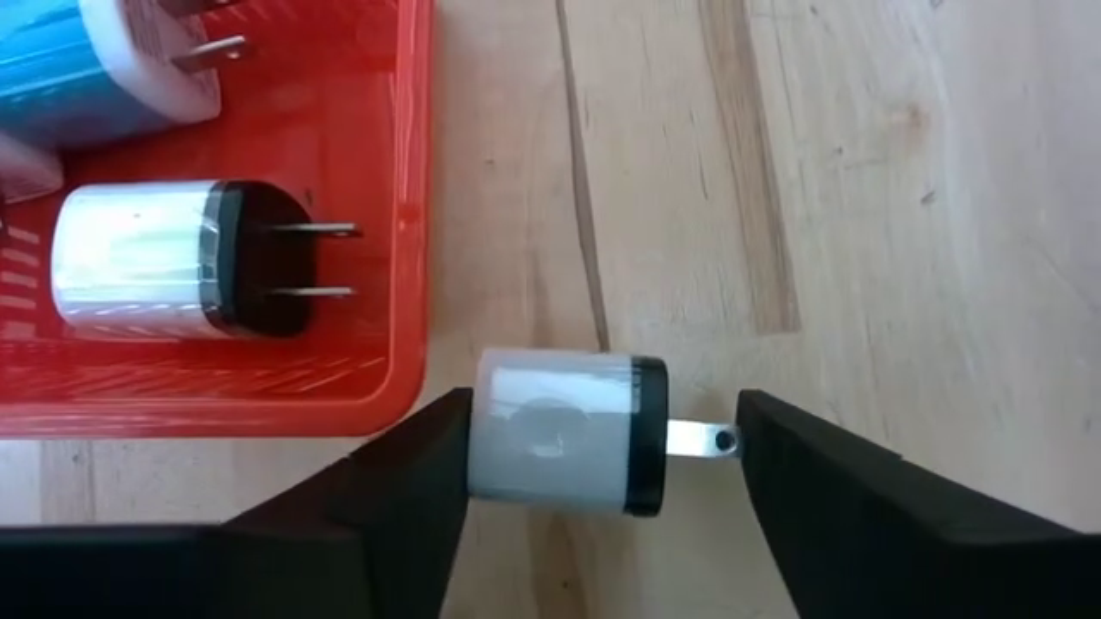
How wide is the white-and-black plug adapter at (x=157, y=258), for grasping purposes in cm? Answer in JSON.
Answer: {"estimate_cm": 3.0}
Any idea how far the white-and-black plug adapter at (x=157, y=258) is from the blue-and-white adapter at (x=104, y=61) in cm? Answer in JSON.
Answer: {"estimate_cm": 4.2}
What's the distance from my viewpoint to the white-and-black plug adapter at (x=157, y=258) in cm? Answer in JSON.
Answer: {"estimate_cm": 10.1}
